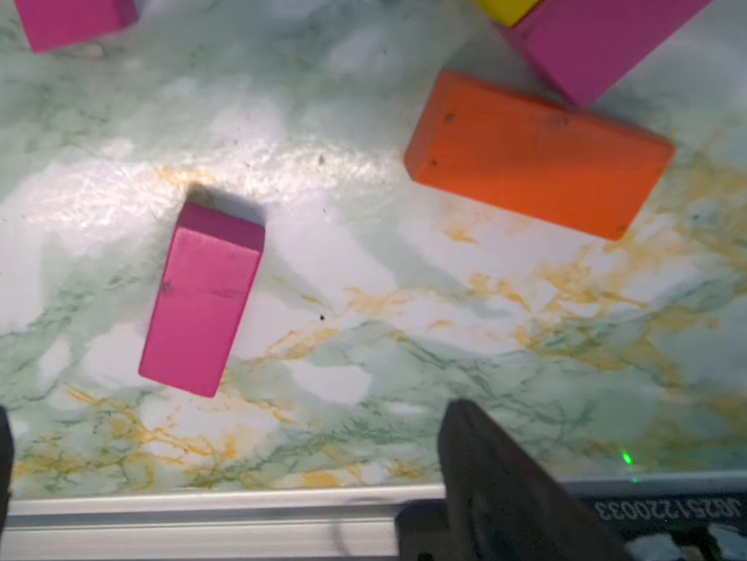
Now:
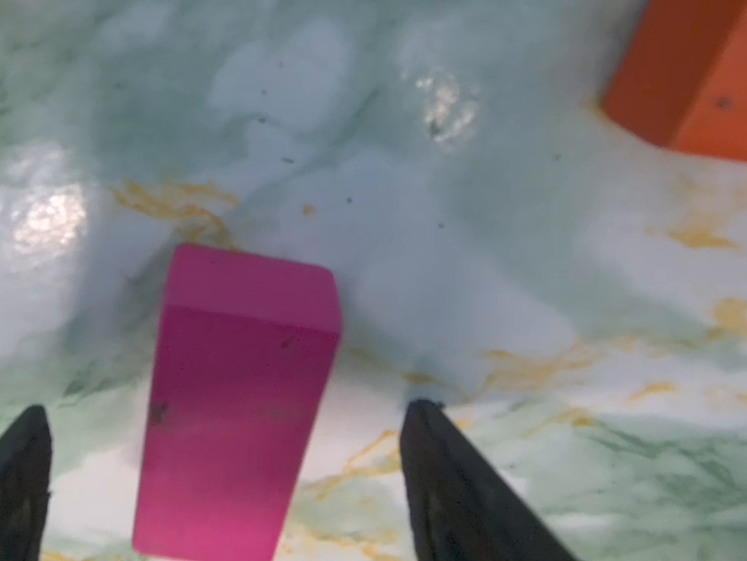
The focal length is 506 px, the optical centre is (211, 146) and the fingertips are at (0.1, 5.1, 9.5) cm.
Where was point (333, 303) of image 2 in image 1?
[262, 243]
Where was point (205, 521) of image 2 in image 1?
[181, 359]
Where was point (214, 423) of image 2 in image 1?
[192, 299]
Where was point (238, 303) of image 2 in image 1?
[212, 233]
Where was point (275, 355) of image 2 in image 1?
[228, 264]
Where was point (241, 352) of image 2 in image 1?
[210, 259]
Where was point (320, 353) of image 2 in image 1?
[250, 265]
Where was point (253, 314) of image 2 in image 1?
[218, 239]
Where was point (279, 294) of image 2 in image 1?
[233, 233]
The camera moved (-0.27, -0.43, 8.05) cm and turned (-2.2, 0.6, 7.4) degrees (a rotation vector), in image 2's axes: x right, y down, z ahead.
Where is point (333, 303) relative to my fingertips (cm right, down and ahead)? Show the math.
In image 1: (262, 243)
Lens distortion: small
Without the rotation = (262, 243) rotated by (2.2, -0.6, -7.4) degrees = (267, 216)
Parallax in y = 216 − 303 = -87 px
Pixels from centre = 216 − 146 = 70 px
Depth = (focal length × move down − pixels from centre × move ahead) / parallax = (506 × (-0.43) − 70 × 8.05) / (-87) = (-217.58 − 563.5) / (-87) = -781.08 / (-87) = 9.0 cm
Right of the camera ≈ 2.2 cm
Down from the camera ≈ 2.6 cm
From the fingertips = (right, down, depth) − fingertips = (2.2, 2.6, 9.0) − (0.1, 5.1, 9.5) = (2.1, -2.5, -0.5) cm
Between the fingers? no
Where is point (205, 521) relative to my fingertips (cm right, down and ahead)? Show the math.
In image 1: (181, 359)
Lens distortion: small
Without the rotation = (181, 359) rotated by (2.2, -0.6, -7.4) degrees = (202, 339)
Parallax in y = 339 − 521 = -182 px
Pixels from centre = 339 − 146 = 193 px
Depth = (focal length × move down − pixels from centre × move ahead) / parallax = (506 × (-0.43) − 193 × 8.05) / (-182) = (-217.58 − 1553.65) / (-182) = -1771.23 / (-182) = 9.7 cm
Right of the camera ≈ -0.1 cm
Down from the camera ≈ 6.8 cm
From the fingertips = (right, down, depth) − fingertips = (-0.1, 6.8, 9.7) − (0.1, 5.1, 9.5) = (-0.2, 1.7, 0.2) cm
Between the fingers? maybe
